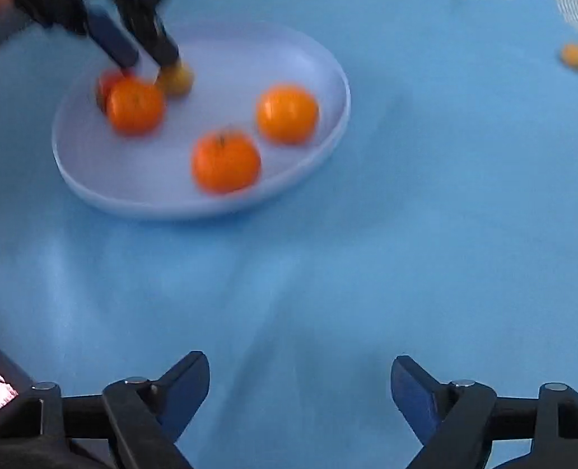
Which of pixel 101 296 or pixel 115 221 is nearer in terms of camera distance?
pixel 101 296

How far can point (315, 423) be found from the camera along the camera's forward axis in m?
0.173

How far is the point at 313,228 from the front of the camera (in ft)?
0.747

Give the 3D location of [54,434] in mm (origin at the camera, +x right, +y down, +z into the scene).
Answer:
(-45, 37, 65)

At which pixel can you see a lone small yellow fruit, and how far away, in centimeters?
(574,55), 31.4 centimeters

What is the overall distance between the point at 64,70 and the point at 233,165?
0.222 metres

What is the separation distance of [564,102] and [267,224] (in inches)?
11.08

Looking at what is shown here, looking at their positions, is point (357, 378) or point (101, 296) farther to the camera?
point (101, 296)

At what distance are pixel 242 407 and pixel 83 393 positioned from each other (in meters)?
0.082

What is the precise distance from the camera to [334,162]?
0.255m

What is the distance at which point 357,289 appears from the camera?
0.681 ft

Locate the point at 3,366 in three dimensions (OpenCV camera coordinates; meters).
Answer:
(-0.165, 0.072, 0.192)

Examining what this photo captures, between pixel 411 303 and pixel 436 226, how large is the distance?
51 millimetres

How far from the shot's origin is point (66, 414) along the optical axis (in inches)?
2.98

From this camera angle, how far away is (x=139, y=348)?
193 mm

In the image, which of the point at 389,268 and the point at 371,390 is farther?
the point at 389,268

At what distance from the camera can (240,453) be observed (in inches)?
6.55

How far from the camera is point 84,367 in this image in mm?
189

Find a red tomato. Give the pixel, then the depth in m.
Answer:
(107,84), 0.263 m
